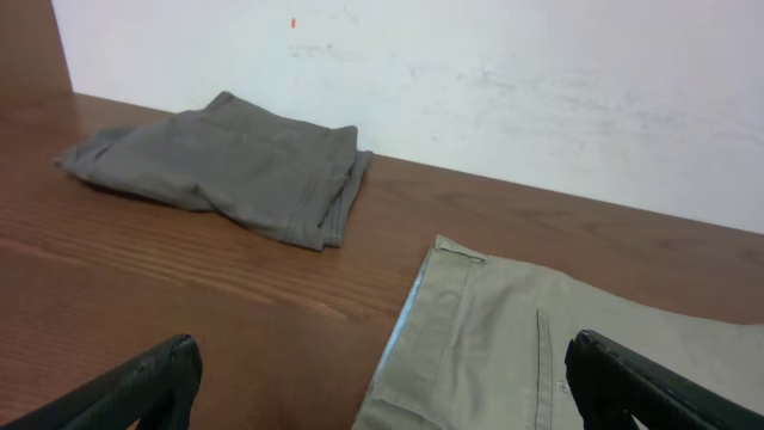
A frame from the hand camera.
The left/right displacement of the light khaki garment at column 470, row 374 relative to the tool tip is 65 mm right.
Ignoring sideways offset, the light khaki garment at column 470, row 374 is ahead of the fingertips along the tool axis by 139 mm.
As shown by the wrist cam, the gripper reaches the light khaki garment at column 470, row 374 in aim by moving down.
